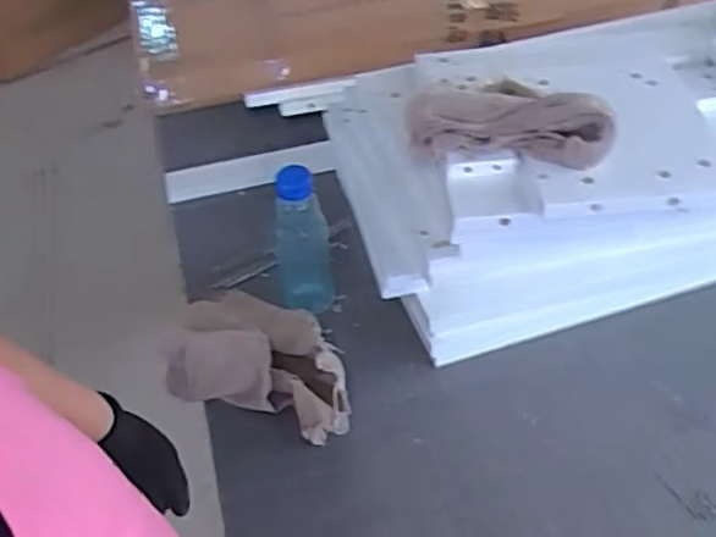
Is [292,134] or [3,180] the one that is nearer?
[292,134]

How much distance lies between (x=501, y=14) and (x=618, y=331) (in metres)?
0.641

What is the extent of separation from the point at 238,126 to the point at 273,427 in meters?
0.546

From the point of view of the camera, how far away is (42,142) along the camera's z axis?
7.474 ft

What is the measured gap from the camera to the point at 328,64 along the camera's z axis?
1298mm

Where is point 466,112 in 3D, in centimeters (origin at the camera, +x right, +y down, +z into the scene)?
(10.8, -15.6, 75.0)

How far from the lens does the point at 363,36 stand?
1.321 m

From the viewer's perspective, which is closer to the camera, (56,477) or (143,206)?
(56,477)

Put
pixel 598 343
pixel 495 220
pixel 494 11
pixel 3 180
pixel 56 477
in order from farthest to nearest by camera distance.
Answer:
1. pixel 3 180
2. pixel 494 11
3. pixel 598 343
4. pixel 495 220
5. pixel 56 477

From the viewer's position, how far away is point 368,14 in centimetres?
133.6

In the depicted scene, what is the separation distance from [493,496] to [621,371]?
0.211 m

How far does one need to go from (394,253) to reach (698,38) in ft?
1.564

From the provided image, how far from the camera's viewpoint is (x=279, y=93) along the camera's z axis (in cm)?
113.0

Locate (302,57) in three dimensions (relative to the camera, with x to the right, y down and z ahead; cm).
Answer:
(-9.7, -36.7, 130.6)

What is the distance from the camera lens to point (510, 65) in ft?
2.899

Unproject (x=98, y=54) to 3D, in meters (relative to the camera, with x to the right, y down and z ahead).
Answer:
(-0.769, -0.635, 2.221)

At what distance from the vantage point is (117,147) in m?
2.293

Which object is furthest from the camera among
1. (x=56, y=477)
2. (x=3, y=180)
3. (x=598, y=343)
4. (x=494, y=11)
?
(x=3, y=180)

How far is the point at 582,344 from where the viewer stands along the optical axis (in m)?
0.852

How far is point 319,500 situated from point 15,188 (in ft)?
6.331

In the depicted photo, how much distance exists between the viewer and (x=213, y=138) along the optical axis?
1153 millimetres

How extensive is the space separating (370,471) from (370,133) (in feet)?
1.309

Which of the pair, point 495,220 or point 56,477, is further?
point 495,220
